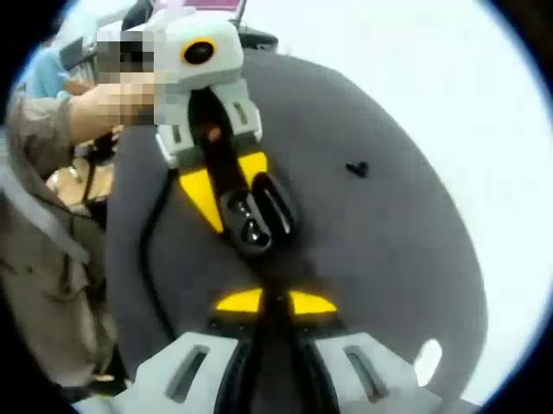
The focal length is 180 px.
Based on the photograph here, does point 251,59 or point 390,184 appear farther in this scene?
point 251,59

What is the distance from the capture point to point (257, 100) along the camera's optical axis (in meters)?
0.25

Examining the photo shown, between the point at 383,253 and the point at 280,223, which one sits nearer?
the point at 280,223

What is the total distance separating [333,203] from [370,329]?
134mm

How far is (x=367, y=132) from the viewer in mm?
313

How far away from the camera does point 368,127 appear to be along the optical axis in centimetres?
33.2

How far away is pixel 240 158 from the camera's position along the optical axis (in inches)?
5.18

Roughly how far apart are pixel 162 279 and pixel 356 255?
0.17 m

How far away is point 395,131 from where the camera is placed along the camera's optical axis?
1.296ft

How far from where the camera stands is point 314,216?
0.17 m

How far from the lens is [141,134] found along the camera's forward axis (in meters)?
0.17

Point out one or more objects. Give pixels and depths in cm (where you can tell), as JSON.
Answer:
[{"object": "black charging case", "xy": [252, 226], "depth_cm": 11.5}, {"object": "black table", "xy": [389, 250], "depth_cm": 17.6}, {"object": "white case", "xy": [428, 358]}]

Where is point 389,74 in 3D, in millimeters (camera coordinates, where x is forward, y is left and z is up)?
(415, -393, 466)

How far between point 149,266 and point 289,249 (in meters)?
0.11

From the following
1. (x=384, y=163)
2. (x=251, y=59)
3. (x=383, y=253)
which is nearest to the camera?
(x=383, y=253)

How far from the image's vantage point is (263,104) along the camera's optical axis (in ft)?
0.83

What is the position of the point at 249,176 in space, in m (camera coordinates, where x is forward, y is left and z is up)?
(0.132, 0.020, 0.023)

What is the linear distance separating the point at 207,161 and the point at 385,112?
61.4 centimetres
